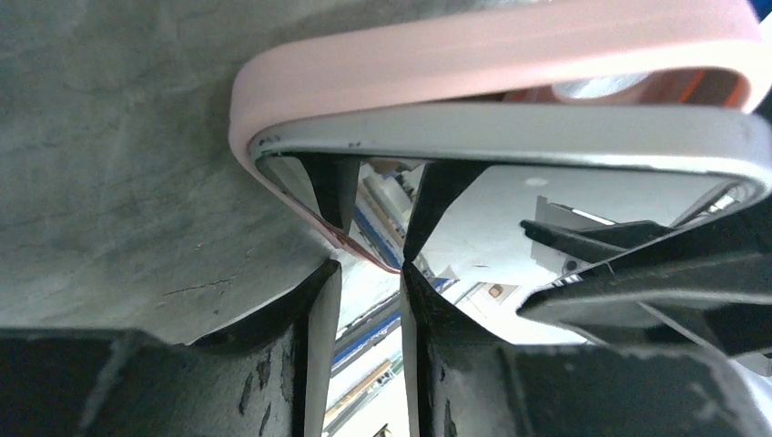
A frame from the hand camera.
lateral move to align with the pink phone case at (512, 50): right by 2.3 cm
the pink phone case distance to camera: 5.0 cm
